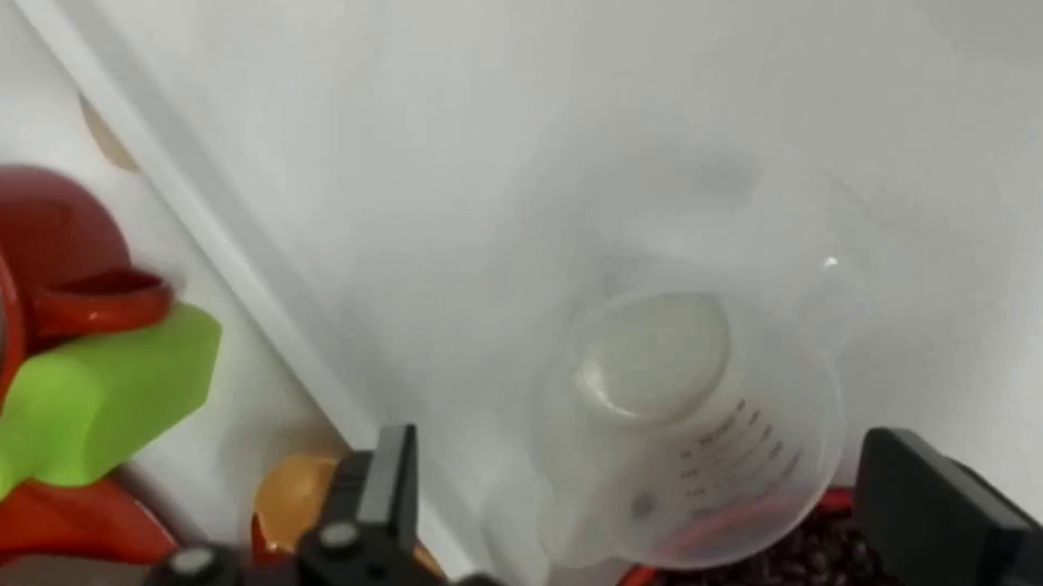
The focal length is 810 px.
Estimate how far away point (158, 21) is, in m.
0.289
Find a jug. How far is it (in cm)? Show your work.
Position in the image: (767, 450)
Opposite edges: (533, 429), (845, 429)
Size in the image = 845 − 533 = 312 px
Real size ≈ 11.2 cm
Distance from the camera = focal length × real size / size in the image = 810 × 11.2 / 312 = 29.1 cm
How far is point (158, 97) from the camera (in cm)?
29.5
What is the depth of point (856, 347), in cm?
29.4
